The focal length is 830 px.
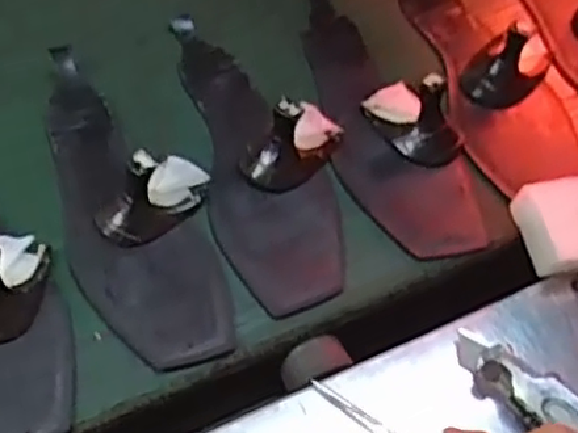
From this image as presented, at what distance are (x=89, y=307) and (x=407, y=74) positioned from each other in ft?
0.962

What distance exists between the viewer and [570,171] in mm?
604

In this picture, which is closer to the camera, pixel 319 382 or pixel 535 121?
pixel 319 382

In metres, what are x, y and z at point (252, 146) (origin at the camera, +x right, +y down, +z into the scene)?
(-0.025, -0.048, 0.574)

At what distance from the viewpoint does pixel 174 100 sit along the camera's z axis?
60.2 centimetres

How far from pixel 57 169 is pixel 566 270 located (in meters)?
0.340

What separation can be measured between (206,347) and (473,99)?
0.933 ft

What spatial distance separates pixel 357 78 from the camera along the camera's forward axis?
0.626 m

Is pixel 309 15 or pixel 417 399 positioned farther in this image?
pixel 309 15

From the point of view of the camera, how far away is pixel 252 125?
58.9 centimetres

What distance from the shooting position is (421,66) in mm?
638

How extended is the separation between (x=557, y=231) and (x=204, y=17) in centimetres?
31.6

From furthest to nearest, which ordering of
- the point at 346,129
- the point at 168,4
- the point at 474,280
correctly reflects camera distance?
the point at 168,4, the point at 346,129, the point at 474,280

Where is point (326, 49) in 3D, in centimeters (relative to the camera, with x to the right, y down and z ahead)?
(2.8, -12.6, 64.7)

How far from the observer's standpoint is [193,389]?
1.587 feet

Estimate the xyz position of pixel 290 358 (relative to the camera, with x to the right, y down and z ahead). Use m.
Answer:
(0.001, 0.088, 0.503)

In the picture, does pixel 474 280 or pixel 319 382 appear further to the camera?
pixel 474 280

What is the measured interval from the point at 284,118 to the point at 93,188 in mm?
136

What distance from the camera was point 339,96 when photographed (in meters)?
0.613

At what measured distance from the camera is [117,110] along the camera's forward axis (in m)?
0.594

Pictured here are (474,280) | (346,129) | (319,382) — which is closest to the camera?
(319,382)

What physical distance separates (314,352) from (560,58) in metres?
0.320

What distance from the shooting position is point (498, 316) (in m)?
0.510
